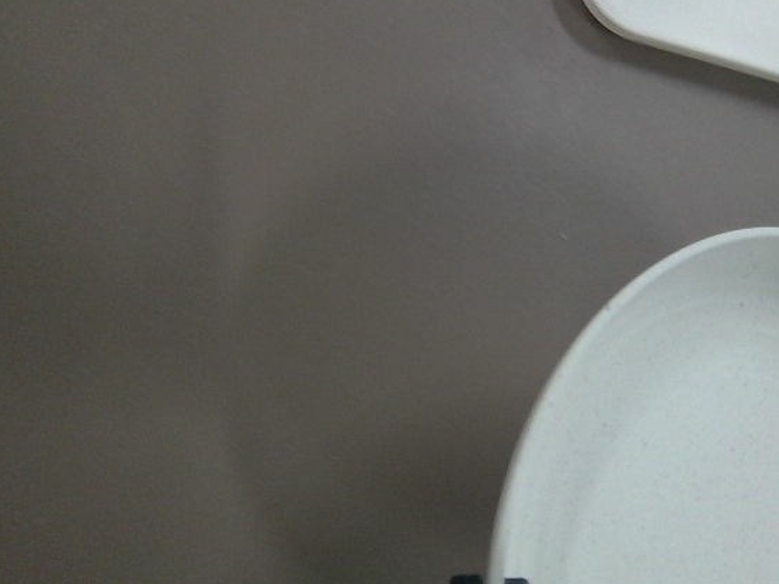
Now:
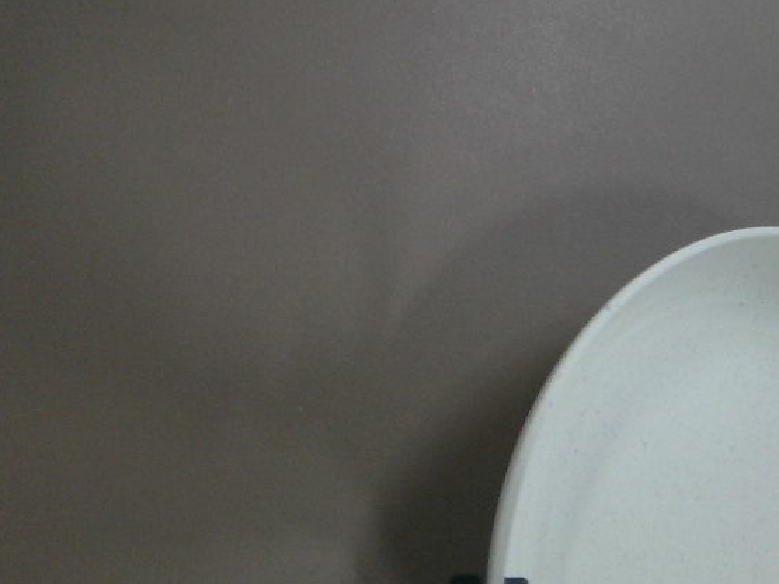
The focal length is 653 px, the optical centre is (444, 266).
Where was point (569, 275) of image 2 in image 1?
hidden
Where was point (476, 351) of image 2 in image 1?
hidden
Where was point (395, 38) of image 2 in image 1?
hidden
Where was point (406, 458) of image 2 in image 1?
out of view
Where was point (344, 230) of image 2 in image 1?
hidden
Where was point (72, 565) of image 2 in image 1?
out of view
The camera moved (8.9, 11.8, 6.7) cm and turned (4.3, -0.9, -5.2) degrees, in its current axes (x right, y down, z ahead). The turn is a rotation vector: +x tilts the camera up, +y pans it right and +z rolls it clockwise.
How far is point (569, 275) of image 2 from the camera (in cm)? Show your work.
In image 1: hidden, so can't triangulate
Depth ≈ 21.2 cm
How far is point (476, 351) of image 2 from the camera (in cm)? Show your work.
In image 1: hidden, so can't triangulate
Depth ≈ 19.8 cm
